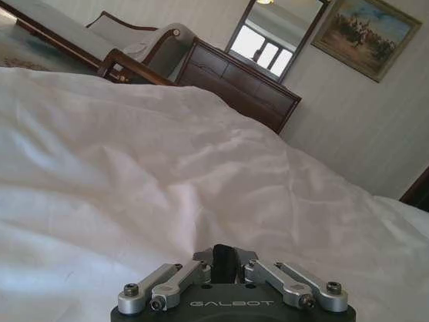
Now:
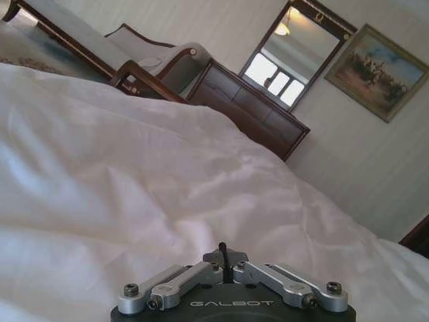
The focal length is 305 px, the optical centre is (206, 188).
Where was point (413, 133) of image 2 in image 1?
[405, 90]
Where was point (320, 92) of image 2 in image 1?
[308, 58]
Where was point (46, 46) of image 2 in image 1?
[29, 44]
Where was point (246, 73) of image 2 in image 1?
[233, 48]
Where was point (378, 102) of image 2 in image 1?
[367, 62]
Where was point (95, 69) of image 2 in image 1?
[81, 61]
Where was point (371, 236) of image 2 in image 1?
[364, 193]
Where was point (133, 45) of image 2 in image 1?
[116, 32]
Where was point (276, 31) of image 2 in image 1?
[259, 1]
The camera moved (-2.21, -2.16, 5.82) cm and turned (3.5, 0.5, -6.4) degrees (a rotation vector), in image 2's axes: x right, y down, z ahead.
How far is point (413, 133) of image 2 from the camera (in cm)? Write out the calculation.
Same point in image 1: (405, 90)
Lens distortion: small
Without the rotation = (405, 90) rotated by (-3.5, -0.5, 6.4) degrees = (407, 133)
Shift in x = 407 − 413 = -6 px, too small to triangulate
Estimated depth ≈ 303.5 cm
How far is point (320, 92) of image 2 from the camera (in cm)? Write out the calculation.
Same point in image 1: (308, 58)
Lens distortion: small
Without the rotation = (308, 58) rotated by (-3.5, -0.5, 6.4) degrees = (315, 91)
Shift in x = 315 − 320 = -5 px, too small to triangulate
Estimated depth ≈ 312.6 cm
